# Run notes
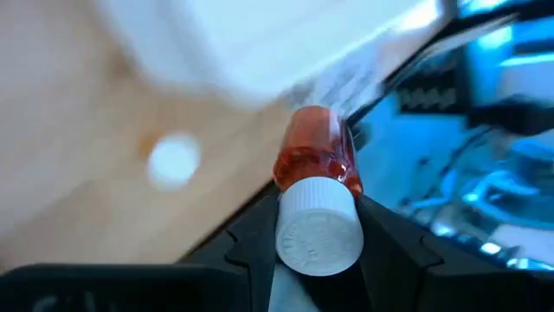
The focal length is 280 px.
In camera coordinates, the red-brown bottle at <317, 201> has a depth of 3.6 inches.
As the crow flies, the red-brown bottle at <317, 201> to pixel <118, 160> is 10.6 inches.
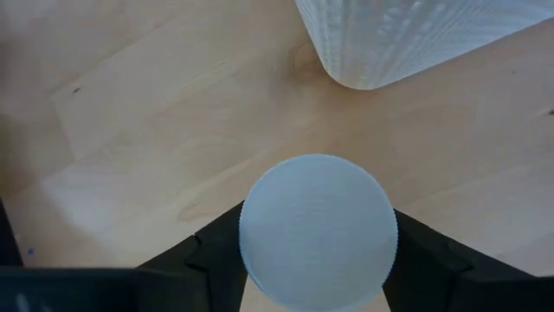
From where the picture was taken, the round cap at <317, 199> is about 3.0 inches away.
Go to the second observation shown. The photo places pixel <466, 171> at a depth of 5.2 inches.
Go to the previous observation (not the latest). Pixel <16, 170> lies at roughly 9.7 inches from the camera.
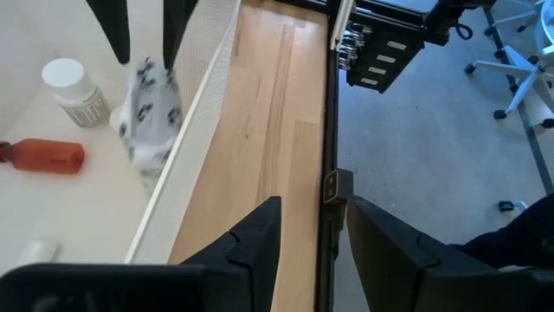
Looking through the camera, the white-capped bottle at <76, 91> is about 13.1 inches away.
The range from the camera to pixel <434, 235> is 52.0 inches.
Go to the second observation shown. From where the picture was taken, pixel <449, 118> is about 5.3 inches away.
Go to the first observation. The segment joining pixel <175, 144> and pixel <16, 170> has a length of 5.5 inches.
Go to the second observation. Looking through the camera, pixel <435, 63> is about 5.2 inches away.
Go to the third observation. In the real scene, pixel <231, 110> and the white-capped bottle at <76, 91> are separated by 8.3 inches, point to point.
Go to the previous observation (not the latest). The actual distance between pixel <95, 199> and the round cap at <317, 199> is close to 5.9 inches.
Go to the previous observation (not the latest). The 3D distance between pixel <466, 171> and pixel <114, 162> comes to 7.4 inches.
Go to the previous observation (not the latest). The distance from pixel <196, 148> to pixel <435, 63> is 5.1 inches.
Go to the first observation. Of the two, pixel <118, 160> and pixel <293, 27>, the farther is pixel <293, 27>.
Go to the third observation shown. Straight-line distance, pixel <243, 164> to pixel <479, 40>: 96.1 inches.
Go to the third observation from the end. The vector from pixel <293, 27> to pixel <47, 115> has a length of 11.9 inches.
